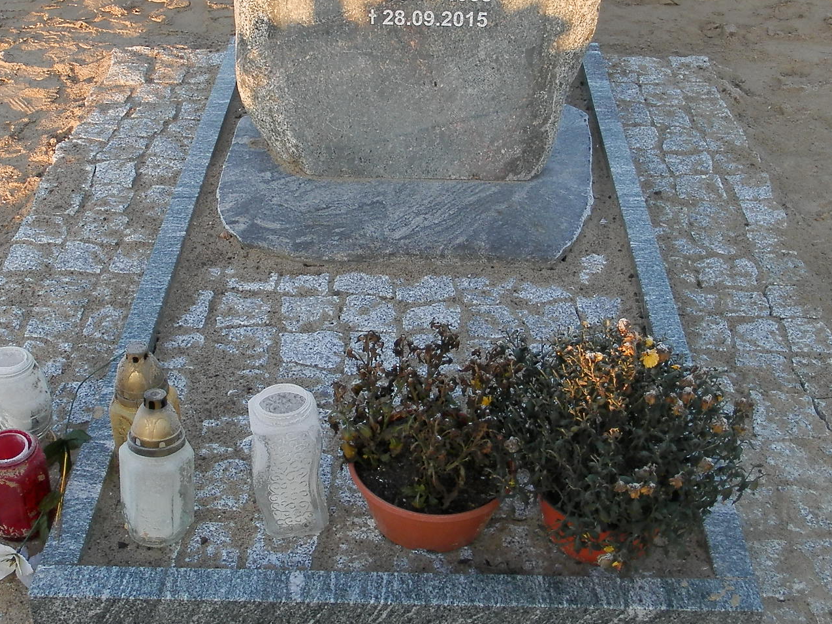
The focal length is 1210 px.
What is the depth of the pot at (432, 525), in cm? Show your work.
Edge pixels: (348, 470), (498, 506)
Physical size ≈ 21.3 cm
Apparent size = √((498 - 348)² + (506 - 470)²) = 154 px
Distance from the camera = focal length × physical size / apparent size = 1210 × 21.3 / 154 = 167.4 cm
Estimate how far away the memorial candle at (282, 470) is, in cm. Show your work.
Edge pixels: (279, 383), (293, 537)
Physical size ≈ 21.0 cm
Apparent size = √((293 - 279)² + (537 - 383)²) = 155 px
Distance from the camera = focal length × physical size / apparent size = 1210 × 21.0 / 155 = 163.9 cm
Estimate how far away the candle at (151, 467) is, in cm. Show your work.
Edge pixels: (156, 388), (155, 546)
Physical size ≈ 21.0 cm
Apparent size = √((156 - 155)² + (546 - 388)²) = 158 px
Distance from the camera = focal length × physical size / apparent size = 1210 × 21.0 / 158 = 160.8 cm
